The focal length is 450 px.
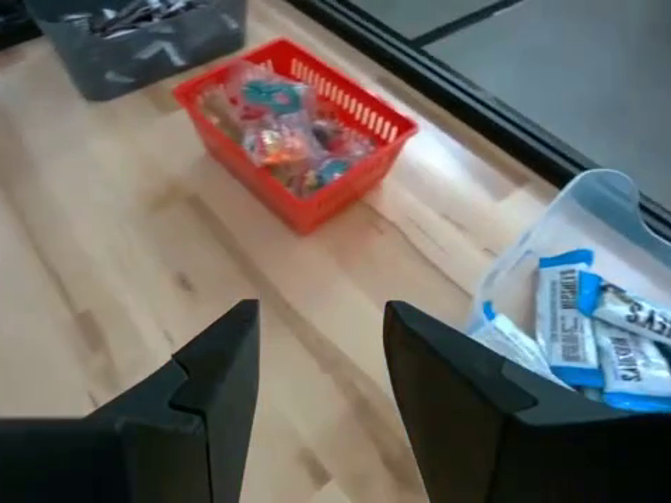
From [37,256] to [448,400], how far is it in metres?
0.326

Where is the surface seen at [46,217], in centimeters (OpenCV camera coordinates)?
(-21.9, -2.6, 32.5)

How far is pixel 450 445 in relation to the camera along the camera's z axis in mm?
79

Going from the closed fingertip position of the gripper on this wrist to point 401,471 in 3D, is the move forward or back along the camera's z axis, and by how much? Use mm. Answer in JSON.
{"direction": "forward", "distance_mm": 138}

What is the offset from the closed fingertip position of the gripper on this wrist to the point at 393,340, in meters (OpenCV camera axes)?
(0.013, 0.002, -0.008)

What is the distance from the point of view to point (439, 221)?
0.347m

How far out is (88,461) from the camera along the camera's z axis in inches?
1.29

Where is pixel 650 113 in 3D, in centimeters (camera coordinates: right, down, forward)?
(114.4, -50.3, 176.6)

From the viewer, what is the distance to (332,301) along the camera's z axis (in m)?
0.303

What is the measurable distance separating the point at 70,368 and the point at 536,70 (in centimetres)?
205.2

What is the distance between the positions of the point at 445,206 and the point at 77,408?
284 mm

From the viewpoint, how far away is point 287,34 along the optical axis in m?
0.479

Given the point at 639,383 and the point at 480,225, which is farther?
the point at 480,225

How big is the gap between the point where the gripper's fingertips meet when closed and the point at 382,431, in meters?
0.173

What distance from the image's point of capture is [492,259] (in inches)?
13.03

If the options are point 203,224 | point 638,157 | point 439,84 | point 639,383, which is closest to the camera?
point 639,383

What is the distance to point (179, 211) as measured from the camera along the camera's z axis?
0.337m

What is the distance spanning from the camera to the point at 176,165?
36.3 centimetres

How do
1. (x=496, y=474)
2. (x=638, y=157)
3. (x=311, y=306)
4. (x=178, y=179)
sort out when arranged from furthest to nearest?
(x=638, y=157) → (x=178, y=179) → (x=311, y=306) → (x=496, y=474)

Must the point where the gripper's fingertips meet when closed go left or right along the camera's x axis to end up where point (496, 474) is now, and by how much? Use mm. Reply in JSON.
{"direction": "right", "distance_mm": 23}

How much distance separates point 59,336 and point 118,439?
0.293 meters

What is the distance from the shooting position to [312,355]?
281 mm

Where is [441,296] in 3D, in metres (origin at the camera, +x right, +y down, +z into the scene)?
(0.069, 0.030, 0.311)

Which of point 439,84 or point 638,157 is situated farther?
point 638,157

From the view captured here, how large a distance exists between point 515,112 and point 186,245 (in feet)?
0.957

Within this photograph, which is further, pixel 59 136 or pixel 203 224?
pixel 59 136

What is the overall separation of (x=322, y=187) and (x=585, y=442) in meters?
0.243
